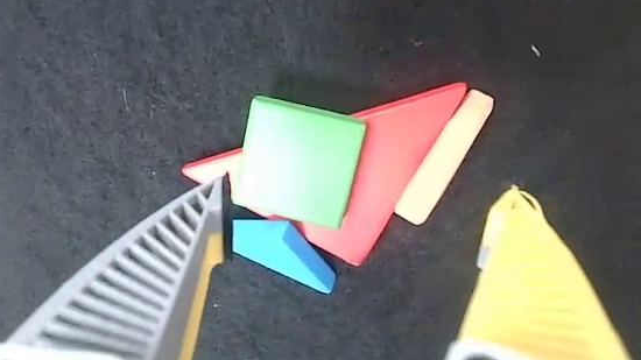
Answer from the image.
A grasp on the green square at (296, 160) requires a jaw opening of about 3.4 centimetres.
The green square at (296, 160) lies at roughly 15.8 centimetres from the camera.
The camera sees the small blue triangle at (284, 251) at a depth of 16.9 centimetres.
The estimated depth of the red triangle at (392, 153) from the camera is 16.2 centimetres.
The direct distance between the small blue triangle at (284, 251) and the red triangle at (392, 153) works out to 4.6 centimetres.
